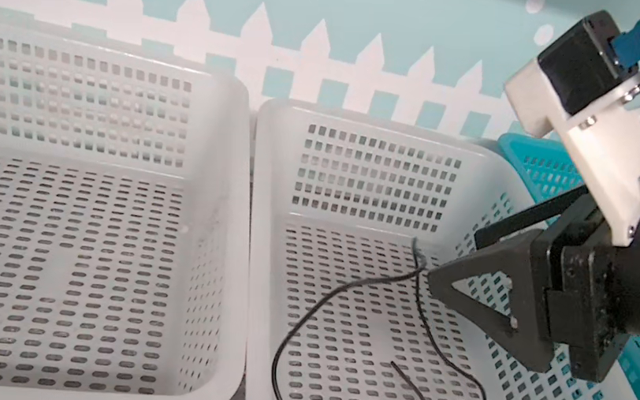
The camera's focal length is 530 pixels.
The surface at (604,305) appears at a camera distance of 9 in.
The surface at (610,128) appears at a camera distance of 9 in.
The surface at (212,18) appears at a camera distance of 21 in.
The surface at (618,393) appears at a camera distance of 14 in.
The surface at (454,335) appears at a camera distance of 19 in.
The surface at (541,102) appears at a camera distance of 9 in.
